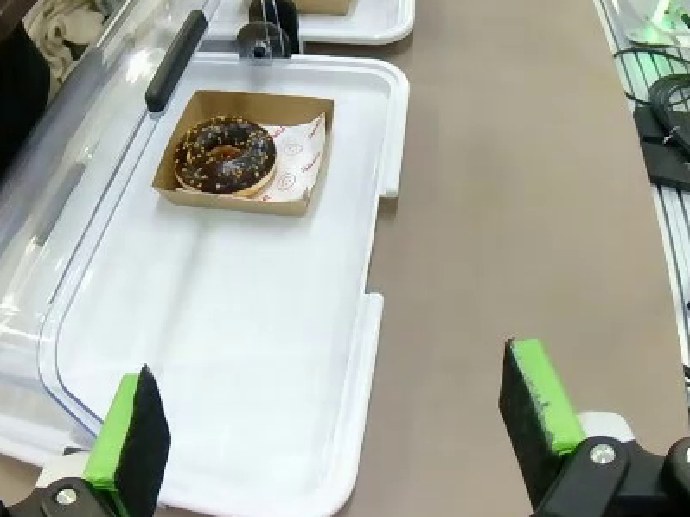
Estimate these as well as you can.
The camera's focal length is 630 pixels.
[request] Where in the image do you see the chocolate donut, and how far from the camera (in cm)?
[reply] column 225, row 154, 56.1 centimetres
